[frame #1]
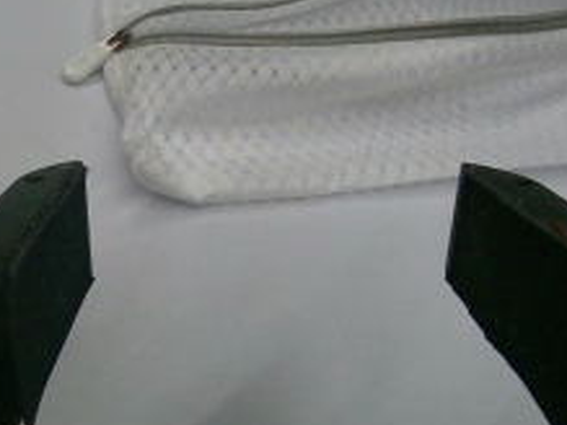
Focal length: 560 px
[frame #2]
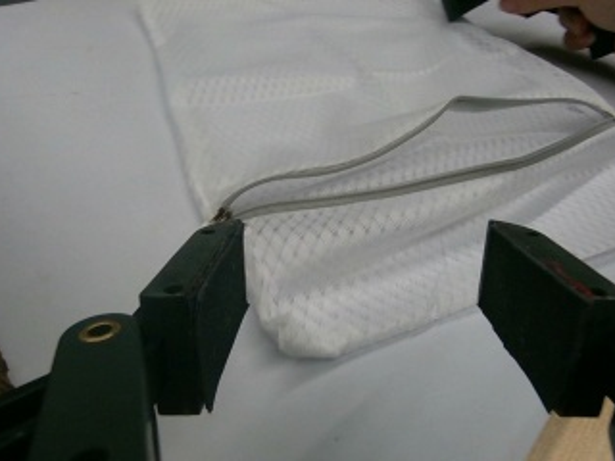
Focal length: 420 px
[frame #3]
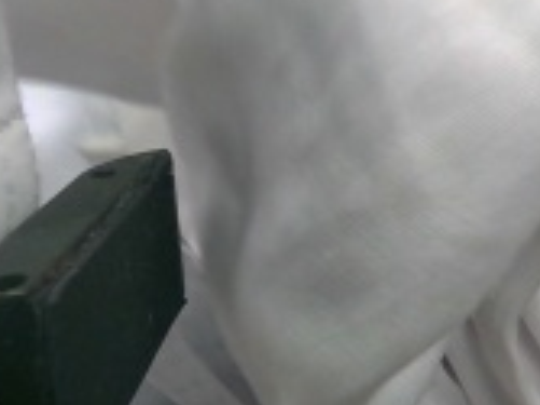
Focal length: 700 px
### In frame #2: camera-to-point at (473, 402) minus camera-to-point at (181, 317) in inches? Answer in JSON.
{"estimate_in": 3.1}

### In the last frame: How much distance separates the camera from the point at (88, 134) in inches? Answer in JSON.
{"estimate_in": 9.6}

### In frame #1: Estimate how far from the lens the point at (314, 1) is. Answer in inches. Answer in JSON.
{"estimate_in": 9.9}

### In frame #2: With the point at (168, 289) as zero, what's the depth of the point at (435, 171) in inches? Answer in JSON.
{"estimate_in": 6.1}

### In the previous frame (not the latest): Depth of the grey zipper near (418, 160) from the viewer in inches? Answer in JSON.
{"estimate_in": 9.3}

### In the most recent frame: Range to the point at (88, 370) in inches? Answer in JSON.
{"estimate_in": 3.0}

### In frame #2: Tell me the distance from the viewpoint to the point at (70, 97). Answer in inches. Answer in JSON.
{"estimate_in": 11.0}

